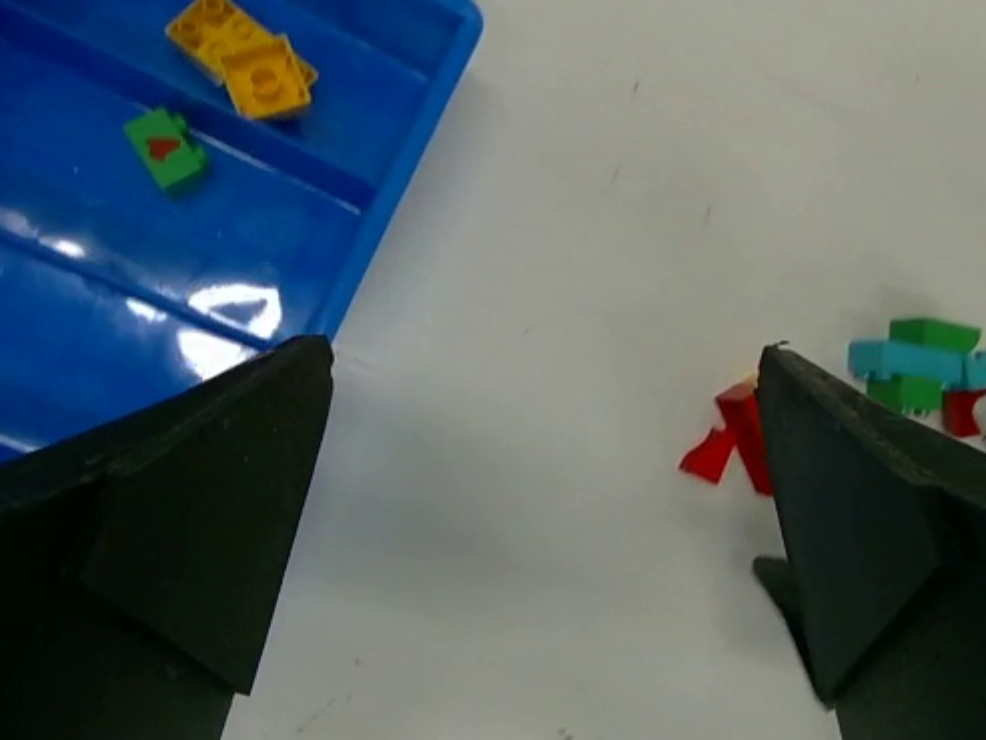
Query: If the picture were gradually cropped from its right side, which of the green lego at (167, 153) or the green brick at (906, 394) would survive longer?
Result: the green lego
Query: If the green brick at (906, 394) were pushed sideways until it fit snugly against the green lego at (167, 153), which way would it travel in the photo, right or left?
Result: left
Query: Treated as a south-up map, would the green lego at (167, 153) lie to the south of the green brick at (906, 394)?
Result: yes
Query: Does the blue tray at (93, 293) lie within pixel columns 0 to width / 2?
Result: yes
Query: Starting from the centre of the picture, which direction leads away from the blue tray at (93, 293), left or right?
Result: right
